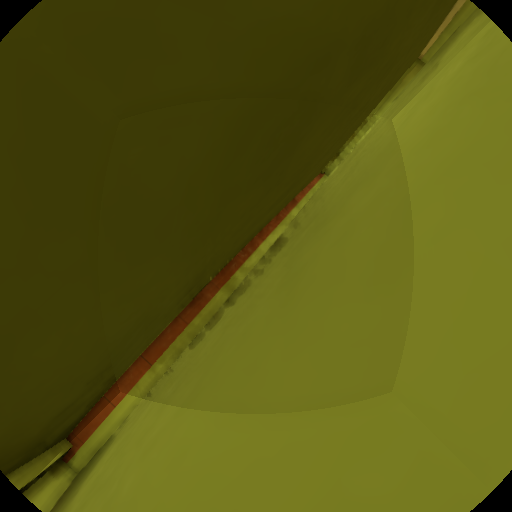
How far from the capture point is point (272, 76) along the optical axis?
15.6 cm

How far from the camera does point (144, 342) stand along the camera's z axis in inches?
26.60

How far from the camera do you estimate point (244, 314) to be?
0.242m

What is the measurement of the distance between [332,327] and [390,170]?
138 millimetres

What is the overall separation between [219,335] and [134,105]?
0.293m

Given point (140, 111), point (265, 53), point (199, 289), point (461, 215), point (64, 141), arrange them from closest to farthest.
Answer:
point (461, 215) → point (64, 141) → point (140, 111) → point (265, 53) → point (199, 289)

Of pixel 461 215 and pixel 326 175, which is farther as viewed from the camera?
pixel 326 175

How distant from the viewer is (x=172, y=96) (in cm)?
9.8

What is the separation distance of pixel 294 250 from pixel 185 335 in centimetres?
89.1

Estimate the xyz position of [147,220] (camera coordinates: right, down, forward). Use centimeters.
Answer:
(-11.7, -3.8, 19.3)

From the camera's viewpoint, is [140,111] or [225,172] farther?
[225,172]

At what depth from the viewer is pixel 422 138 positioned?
0.094m

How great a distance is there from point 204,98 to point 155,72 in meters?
0.058

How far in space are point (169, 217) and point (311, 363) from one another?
0.760 feet

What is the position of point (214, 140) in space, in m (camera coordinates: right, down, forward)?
(-0.044, -0.122, 0.186)

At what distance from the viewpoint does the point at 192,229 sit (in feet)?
1.096

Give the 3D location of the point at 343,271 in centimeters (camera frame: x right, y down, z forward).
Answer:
(4.2, 0.7, 9.0)

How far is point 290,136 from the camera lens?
1.243 feet

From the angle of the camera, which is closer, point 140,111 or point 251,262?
point 140,111

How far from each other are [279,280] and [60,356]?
0.322 m

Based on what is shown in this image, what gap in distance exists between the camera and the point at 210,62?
9.2 cm

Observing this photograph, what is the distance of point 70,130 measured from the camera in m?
0.056

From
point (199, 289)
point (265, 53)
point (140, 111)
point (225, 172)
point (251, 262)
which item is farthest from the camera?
point (251, 262)
